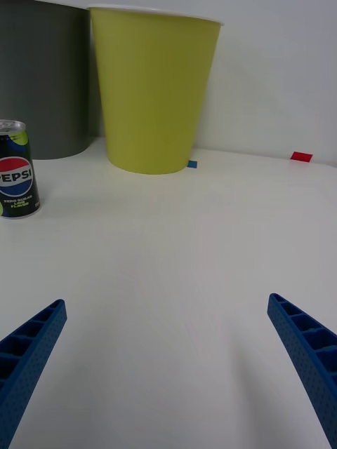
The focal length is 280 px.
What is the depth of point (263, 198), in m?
0.447
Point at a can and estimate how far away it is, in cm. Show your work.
Pixel: (17, 178)
Opposite edges: (20, 122), (20, 216)
Apparent size = 216 − 122 = 94 px
Physical size ≈ 10.8 cm
Depth = focal length × physical size ÷ apparent size = 280 × 10.8 ÷ 94 = 32.2 cm
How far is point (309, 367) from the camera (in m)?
0.098
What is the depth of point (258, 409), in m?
0.179
